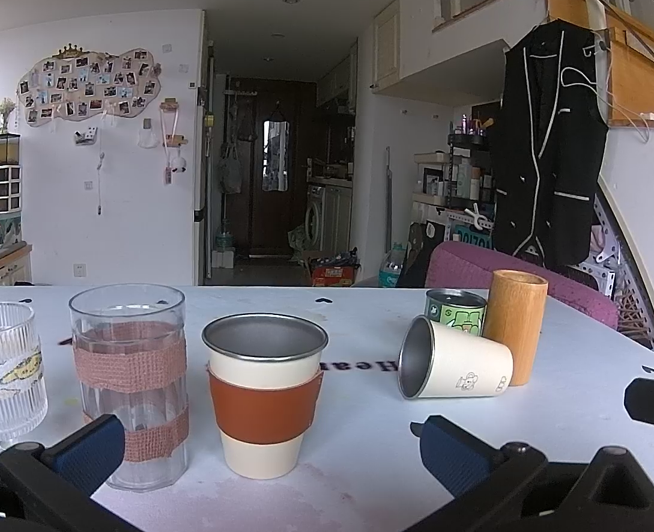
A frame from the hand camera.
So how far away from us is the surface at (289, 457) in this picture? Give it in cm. around 29.0cm
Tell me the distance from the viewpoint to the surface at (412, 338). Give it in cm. around 44.7cm
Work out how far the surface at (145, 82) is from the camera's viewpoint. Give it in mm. around 2340mm
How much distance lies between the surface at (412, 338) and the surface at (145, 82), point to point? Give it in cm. around 250.0cm
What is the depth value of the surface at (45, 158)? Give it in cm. around 227.4cm
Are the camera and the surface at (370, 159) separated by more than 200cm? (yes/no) yes
